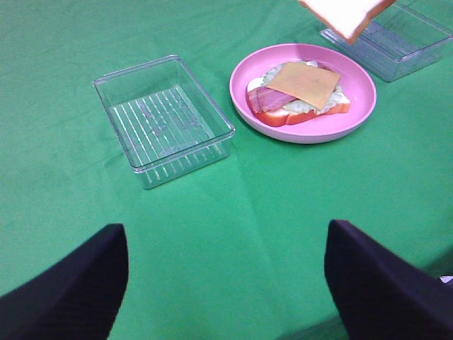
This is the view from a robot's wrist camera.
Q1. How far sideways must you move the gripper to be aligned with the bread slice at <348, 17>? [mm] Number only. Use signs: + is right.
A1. 148

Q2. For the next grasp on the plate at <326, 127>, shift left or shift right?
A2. right

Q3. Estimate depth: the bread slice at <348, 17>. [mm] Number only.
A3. 408

